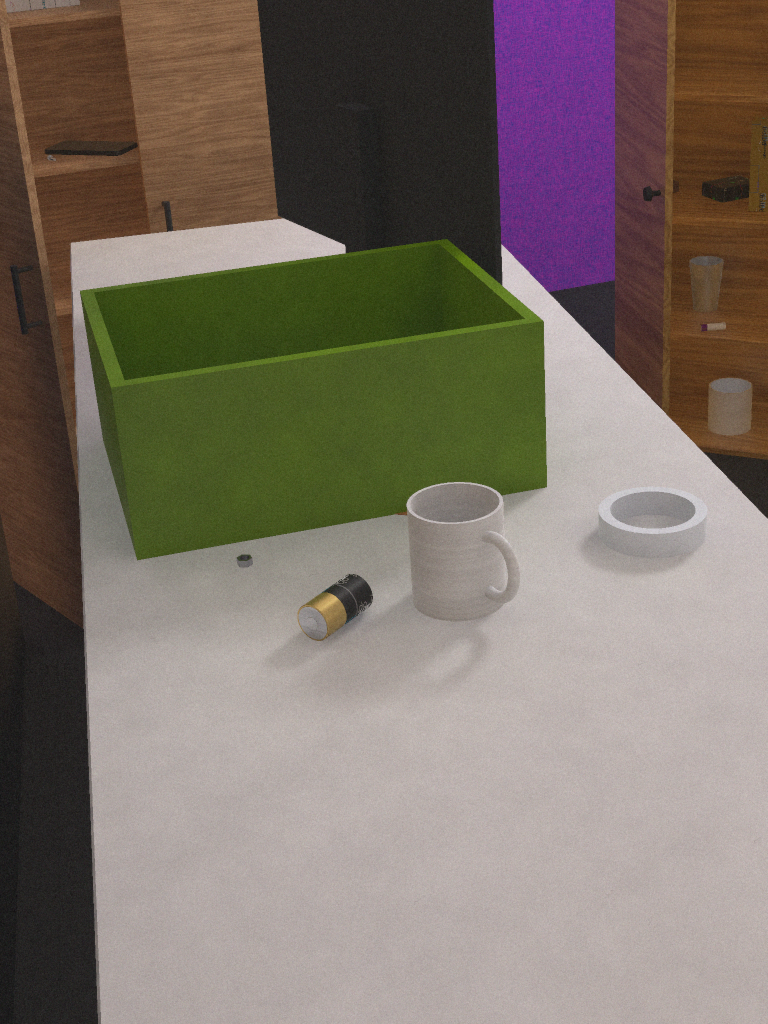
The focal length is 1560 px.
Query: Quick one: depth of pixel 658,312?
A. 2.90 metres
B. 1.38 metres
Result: A
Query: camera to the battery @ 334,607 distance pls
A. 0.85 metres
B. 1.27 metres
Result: B
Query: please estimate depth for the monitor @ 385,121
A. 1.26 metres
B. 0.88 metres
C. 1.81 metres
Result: C
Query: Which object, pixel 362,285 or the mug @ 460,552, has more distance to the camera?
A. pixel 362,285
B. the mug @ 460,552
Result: A
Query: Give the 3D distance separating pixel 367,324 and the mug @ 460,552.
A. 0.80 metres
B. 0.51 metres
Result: B
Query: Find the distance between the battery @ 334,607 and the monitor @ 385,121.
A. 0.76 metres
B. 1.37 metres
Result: A
